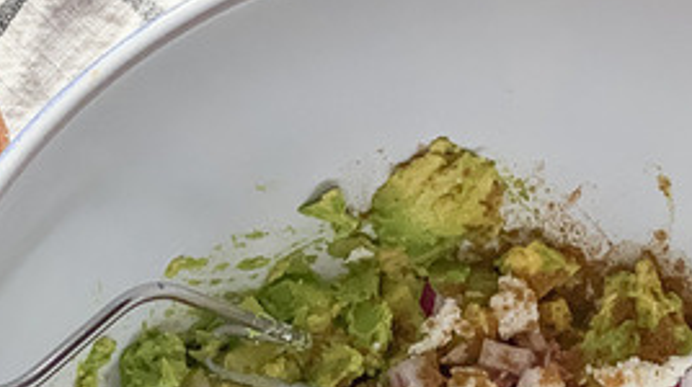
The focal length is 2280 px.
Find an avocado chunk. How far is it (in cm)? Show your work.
Location: (437, 202)
Opposite edges: (373, 228), (502, 179)
Span in the image = √((502 - 373)² + (228 - 179)²) = 138 px
Actual span ≈ 3.4 cm
Distance from the camera = focal length × actual span / span in the image = 2280 × 3.4 / 138 = 56.2 cm
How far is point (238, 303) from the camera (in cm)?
57.6
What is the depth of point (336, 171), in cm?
55.4
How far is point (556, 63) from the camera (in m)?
0.533
